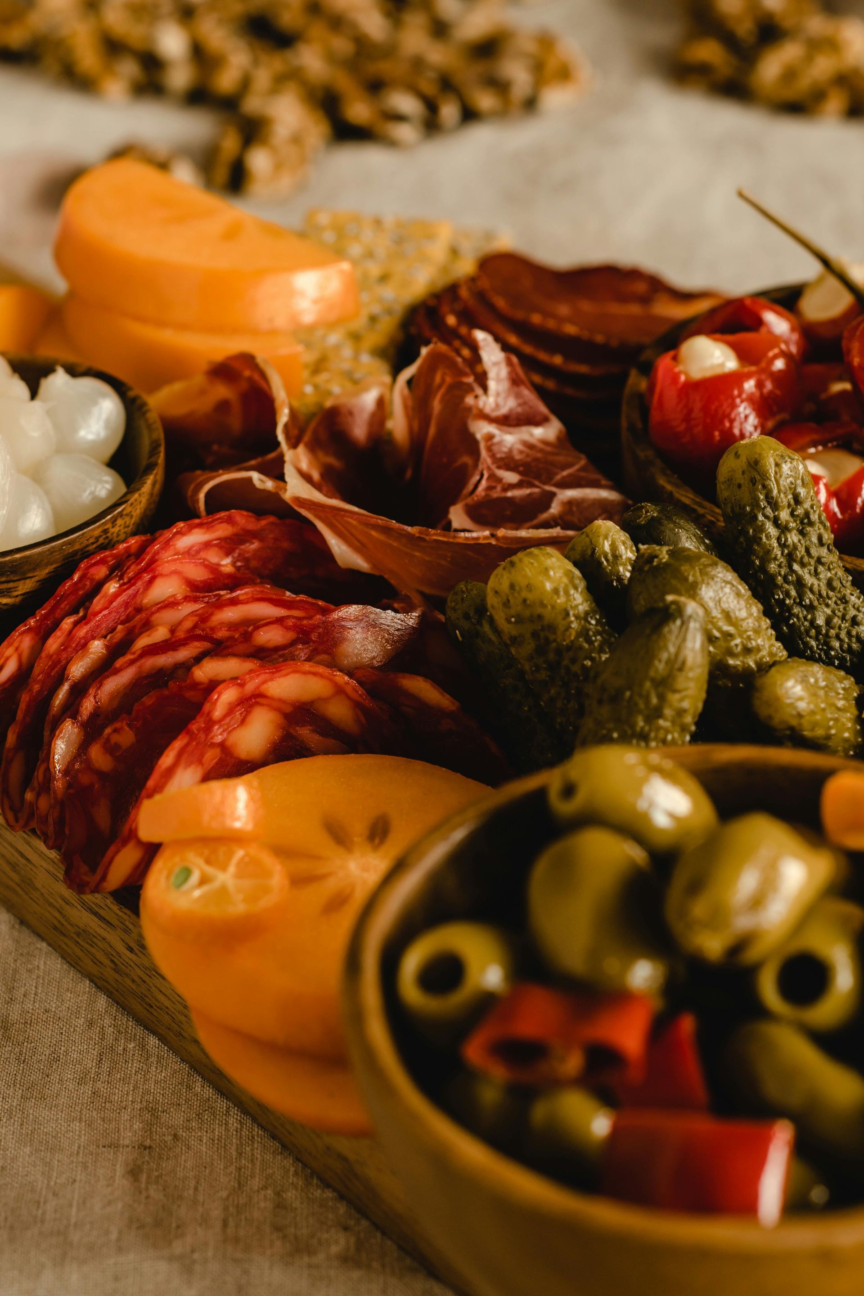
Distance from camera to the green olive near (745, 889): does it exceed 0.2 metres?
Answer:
yes
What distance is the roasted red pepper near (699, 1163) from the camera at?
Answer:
0.237 metres
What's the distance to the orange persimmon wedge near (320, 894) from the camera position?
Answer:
0.320 metres
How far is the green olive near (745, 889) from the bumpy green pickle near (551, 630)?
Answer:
0.093 metres
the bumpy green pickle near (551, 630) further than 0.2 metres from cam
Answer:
yes
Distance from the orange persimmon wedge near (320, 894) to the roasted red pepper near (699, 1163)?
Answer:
0.105 metres
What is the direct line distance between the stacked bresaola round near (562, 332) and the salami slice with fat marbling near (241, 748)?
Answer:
0.208 metres
